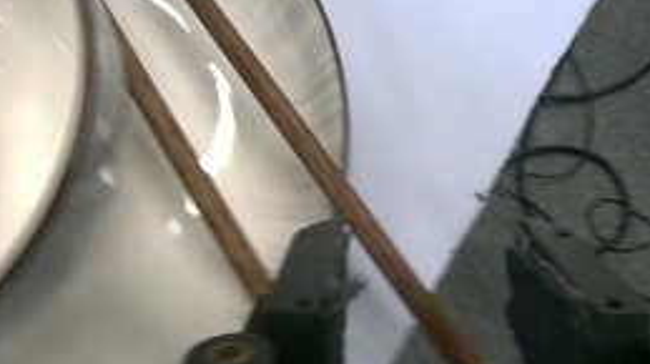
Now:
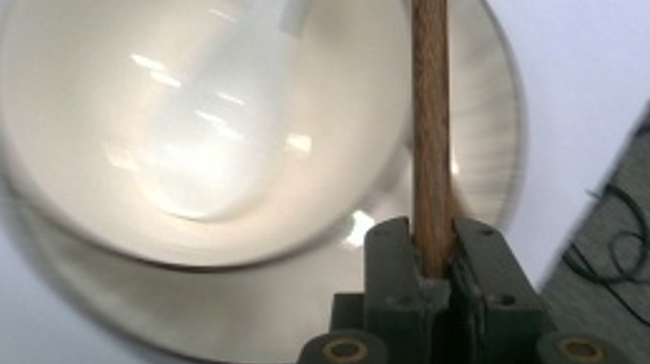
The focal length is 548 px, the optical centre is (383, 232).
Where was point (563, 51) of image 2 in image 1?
[436, 9]
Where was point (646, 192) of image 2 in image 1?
[623, 154]
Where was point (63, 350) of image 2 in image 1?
out of view
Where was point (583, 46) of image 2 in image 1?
[463, 0]
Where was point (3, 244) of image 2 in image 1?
out of view
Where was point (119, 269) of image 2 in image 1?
out of view
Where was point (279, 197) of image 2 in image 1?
out of view
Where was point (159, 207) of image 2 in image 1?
out of view
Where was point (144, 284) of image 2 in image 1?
out of view
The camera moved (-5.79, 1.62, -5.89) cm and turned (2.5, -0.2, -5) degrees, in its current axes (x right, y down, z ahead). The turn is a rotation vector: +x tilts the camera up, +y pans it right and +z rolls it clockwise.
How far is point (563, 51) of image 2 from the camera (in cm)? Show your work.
Same point in image 1: (436, 9)
Lens distortion: small
Without the rotation = (436, 9) rotated by (-2.5, 0.2, 5) degrees = (455, 42)
Shift in x = 455 - 563 = -108 px
Pixels from centre = 455 - 383 = 72 px
Depth = (focal length × move right - pixels from centre × move ahead) / shift = (548 × (-5.79) - 72 × (-5.89)) / (-108) = (-3172.92 - (-424.08)) / (-108) = -2748.84 / (-108) = 25.5 cm
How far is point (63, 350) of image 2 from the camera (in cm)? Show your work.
Same point in image 1: out of view, so can't triangulate
Estimated depth ≈ 19.3 cm
